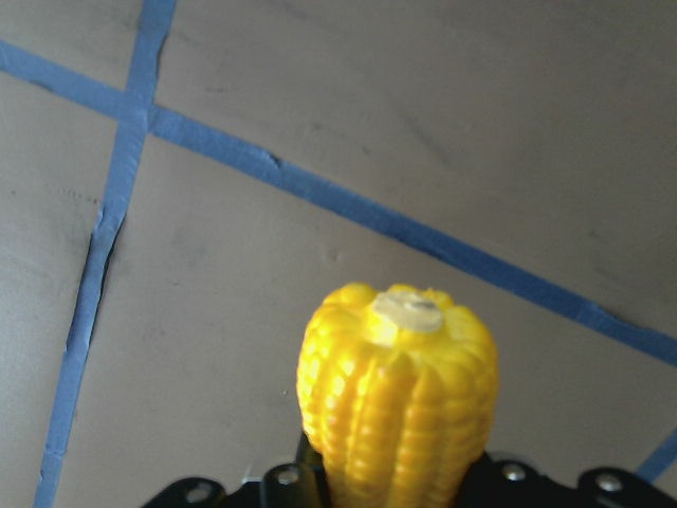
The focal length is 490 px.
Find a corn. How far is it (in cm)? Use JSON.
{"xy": [398, 373], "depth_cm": 9.9}
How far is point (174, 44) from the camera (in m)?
0.158
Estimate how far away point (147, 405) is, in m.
0.219
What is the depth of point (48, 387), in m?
0.222
